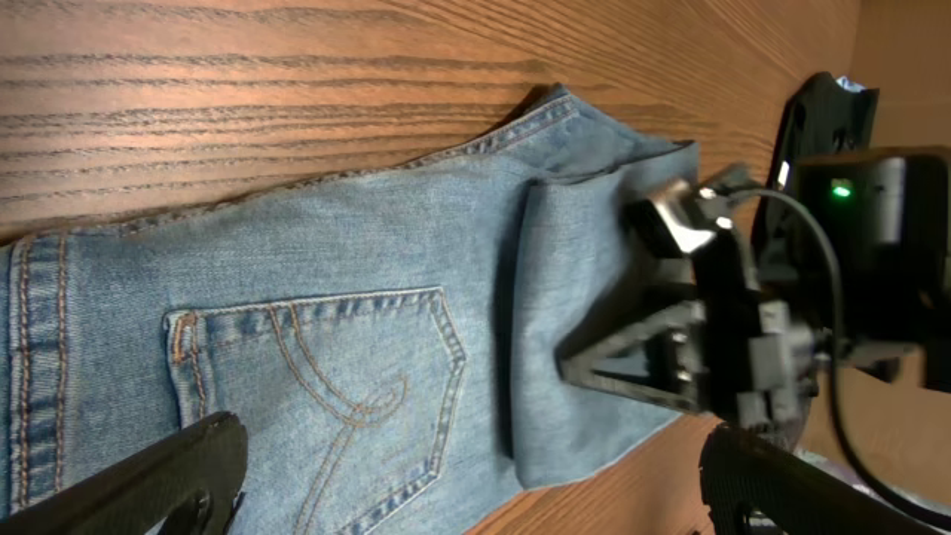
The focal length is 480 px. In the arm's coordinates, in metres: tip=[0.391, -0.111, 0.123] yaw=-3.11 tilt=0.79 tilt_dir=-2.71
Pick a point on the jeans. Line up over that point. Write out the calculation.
Jeans: pixel (354, 306)
Going straight down, the gripper lands at: (278, 325)
Error right in the picture ≈ 0.033 m
Error up in the picture ≈ 0.000 m
Picture right, in the arm's axes = (cos(yaw), sin(yaw)) = (cos(-3.11), sin(-3.11)) = (-1.000, -0.032)
Picture up, in the arm's axes = (-sin(yaw), cos(yaw)) = (0.032, -1.000)
Move = error right × picture right + error up × picture up = 0.033 × (-1.000, -0.032) + 0.000 × (0.032, -1.000) = (-0.033, -0.001) m
Target = tip + move = (0.391, -0.111) + (-0.033, -0.001) = (0.358, -0.112) m
Distance to move = √((-0.033)² + (-0.001)²) = 0.033 m
Lined up to begin with (within 0.02 m)? 0.033 ≥ 0.02, so no
